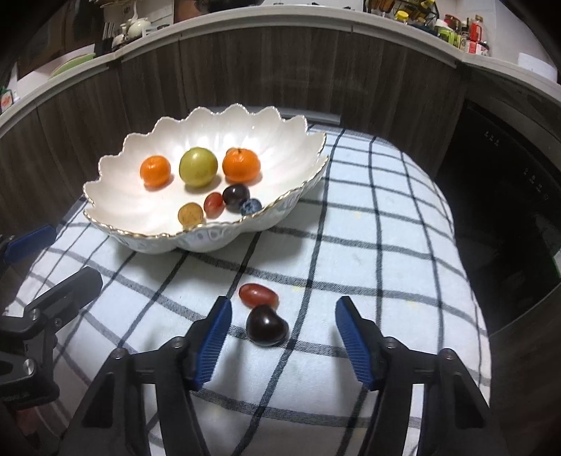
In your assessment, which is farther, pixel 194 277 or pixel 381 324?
pixel 194 277

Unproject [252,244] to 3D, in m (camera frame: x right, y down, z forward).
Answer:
(-0.029, 0.003, 0.200)

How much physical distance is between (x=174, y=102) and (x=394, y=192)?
85.9cm

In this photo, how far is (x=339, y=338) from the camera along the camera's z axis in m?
0.142

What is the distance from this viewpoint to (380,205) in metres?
0.237

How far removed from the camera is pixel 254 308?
154 millimetres

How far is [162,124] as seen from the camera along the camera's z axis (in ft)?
0.859

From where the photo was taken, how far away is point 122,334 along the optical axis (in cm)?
13.0

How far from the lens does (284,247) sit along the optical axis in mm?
198

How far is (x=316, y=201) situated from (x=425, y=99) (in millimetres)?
633

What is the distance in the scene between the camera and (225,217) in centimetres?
21.3

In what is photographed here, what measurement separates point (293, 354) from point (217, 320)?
0.068m

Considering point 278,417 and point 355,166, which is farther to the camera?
point 355,166

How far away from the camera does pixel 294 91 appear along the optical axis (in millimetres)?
579

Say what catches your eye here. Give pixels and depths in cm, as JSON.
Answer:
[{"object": "checked cloth", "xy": [379, 218], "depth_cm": 22.4}, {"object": "dark plum", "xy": [267, 325], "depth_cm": 12.9}, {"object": "white scalloped bowl", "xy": [116, 165], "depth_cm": 21.0}, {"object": "red grape", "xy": [258, 295], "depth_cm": 15.1}, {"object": "green fruit", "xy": [198, 171], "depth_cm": 21.7}]

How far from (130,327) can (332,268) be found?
7.16 inches

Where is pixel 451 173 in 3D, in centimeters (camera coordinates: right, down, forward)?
(55.3, -22.5, 52.8)

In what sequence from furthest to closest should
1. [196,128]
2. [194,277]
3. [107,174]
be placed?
[196,128] → [107,174] → [194,277]
